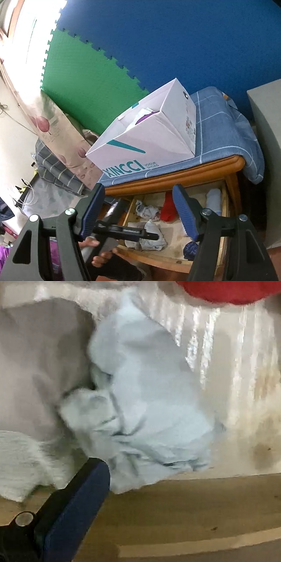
Does the camera see point column 74, row 322 at a greater distance than the open drawer at pixel column 225, row 505?
a. No
b. Yes

a. No

Estimate the true distance between point column 245, row 363 and point column 199, row 553.
a. 5.1in
b. 2.3in
c. 10.9in
d. 23.4in

a. 5.1in

What's the distance from my viewpoint to point column 173, row 555?
a. 5.3in
b. 8.9in
c. 15.1in

a. 5.3in

What's the camera's distance to point column 199, row 553?
a. 5.3in
b. 3.0in
c. 17.1in
d. 9.5in

a. 5.3in

So how far away from us is point column 245, row 363 in this picture?
a. 6.9in
b. 4.1in

a. 6.9in

Work out how far point column 156, row 489 is from the camera's viewpoint.
a. 14.6in
b. 7.3in

b. 7.3in

Of point column 101, row 305 and point column 75, row 377, is the latter farther from the camera?
a. Yes
b. No

b. No

Using depth, how far is the open drawer at pixel column 225, row 505 from point column 156, row 489?
a. 1.9in
b. 0.9in

a. 1.9in

